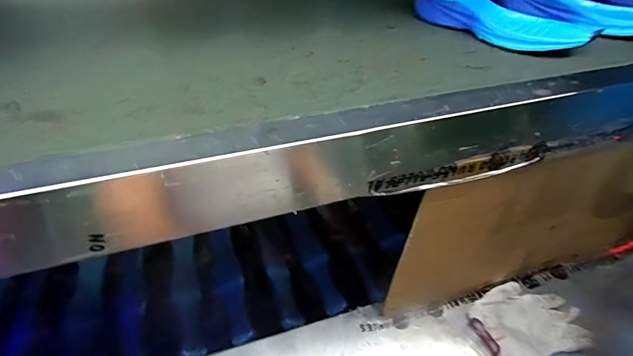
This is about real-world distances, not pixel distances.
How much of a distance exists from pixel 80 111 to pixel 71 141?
0.057m

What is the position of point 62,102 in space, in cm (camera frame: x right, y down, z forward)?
(-27.0, -8.0, 35.4)

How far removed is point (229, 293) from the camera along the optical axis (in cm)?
68.0

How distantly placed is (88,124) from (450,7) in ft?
1.722

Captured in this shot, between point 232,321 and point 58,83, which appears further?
point 232,321

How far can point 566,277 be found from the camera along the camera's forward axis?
0.680 m

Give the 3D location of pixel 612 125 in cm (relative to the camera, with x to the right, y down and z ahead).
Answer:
(36.9, -6.5, 47.8)

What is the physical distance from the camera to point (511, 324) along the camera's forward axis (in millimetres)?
610

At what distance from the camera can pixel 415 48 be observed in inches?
20.21

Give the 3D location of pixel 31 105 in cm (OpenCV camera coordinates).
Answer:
(-29.7, -7.6, 34.4)

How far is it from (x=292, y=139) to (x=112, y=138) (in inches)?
6.64

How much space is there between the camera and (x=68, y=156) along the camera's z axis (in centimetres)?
28.6

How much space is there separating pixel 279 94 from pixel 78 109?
0.212 meters

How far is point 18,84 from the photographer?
377mm

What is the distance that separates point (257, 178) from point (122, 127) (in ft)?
1.137

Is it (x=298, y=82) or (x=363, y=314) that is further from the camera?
(x=363, y=314)

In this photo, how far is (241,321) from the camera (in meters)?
0.641

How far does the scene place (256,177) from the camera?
66.6 centimetres

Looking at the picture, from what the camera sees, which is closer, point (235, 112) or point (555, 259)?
point (235, 112)

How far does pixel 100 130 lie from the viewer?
0.324 metres

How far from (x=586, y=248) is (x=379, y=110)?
0.524 m

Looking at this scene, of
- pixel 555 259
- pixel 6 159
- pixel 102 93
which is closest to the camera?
pixel 6 159

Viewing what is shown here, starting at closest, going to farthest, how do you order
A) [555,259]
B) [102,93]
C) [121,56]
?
1. [102,93]
2. [121,56]
3. [555,259]
